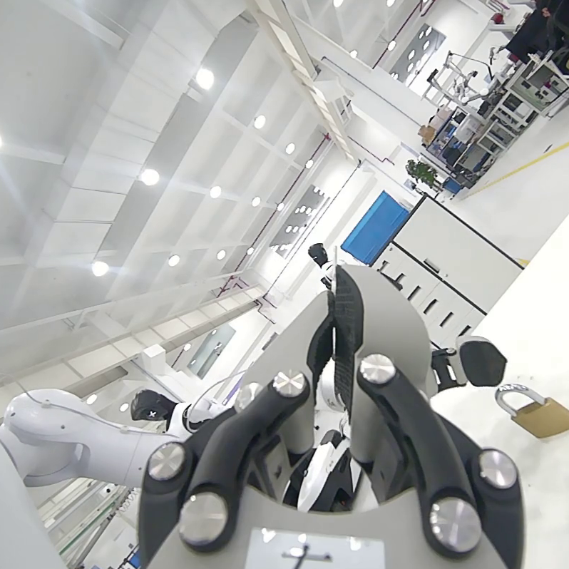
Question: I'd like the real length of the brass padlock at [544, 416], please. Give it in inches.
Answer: 2.5in

